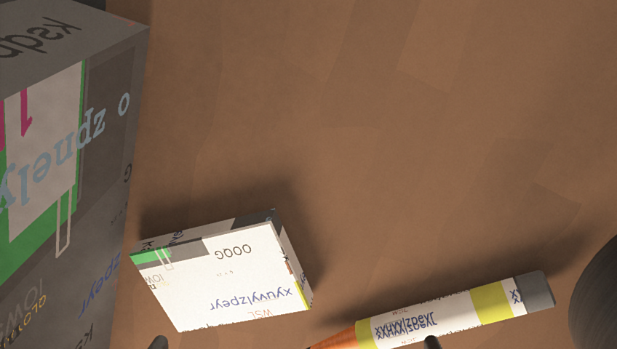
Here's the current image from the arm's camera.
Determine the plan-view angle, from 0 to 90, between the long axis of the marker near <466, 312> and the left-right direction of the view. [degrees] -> 27
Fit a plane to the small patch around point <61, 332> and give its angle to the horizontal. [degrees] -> 90
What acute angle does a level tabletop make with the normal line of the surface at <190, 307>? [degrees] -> 90
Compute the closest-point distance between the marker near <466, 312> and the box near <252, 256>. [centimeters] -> 2
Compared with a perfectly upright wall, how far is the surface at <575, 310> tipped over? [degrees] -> 4
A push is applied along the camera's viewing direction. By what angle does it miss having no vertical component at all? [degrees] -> 60
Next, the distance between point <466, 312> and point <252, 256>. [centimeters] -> 8
